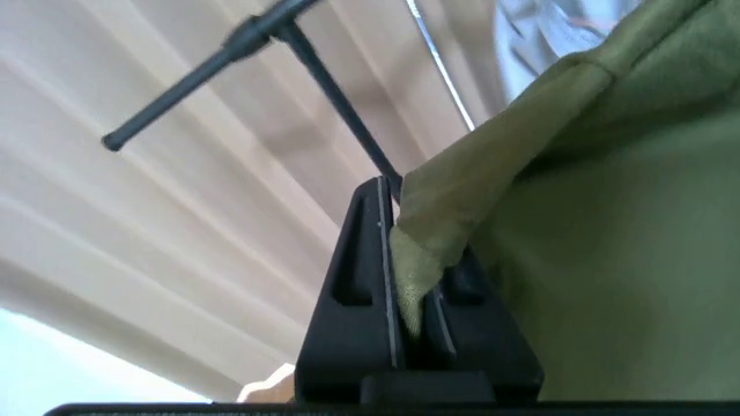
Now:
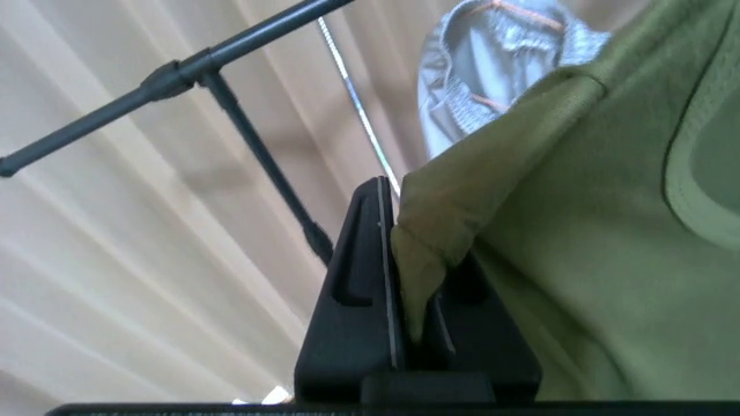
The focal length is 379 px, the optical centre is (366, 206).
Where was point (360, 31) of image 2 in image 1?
out of view
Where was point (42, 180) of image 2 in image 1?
[140, 154]
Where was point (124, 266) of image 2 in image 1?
[216, 230]
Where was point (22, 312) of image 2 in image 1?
[138, 275]
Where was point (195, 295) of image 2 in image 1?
[281, 255]
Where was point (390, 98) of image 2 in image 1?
[466, 35]
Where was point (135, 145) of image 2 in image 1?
[216, 113]
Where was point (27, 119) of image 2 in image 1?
[121, 98]
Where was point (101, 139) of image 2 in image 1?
[184, 111]
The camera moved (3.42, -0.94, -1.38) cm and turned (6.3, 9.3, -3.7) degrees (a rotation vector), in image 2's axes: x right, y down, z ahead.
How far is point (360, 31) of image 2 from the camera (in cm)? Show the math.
In image 1: out of view, so can't triangulate
Depth by eye ≈ 59.4 cm
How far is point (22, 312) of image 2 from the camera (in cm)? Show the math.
In image 1: (138, 275)
Lens distortion: small
With the camera's turn undone = (138, 275) rotated by (-6.3, -9.3, 3.7) degrees = (30, 311)
Parallax in x = 30 − 22 = 8 px, too small to triangulate
Depth by eye ≈ 84.5 cm
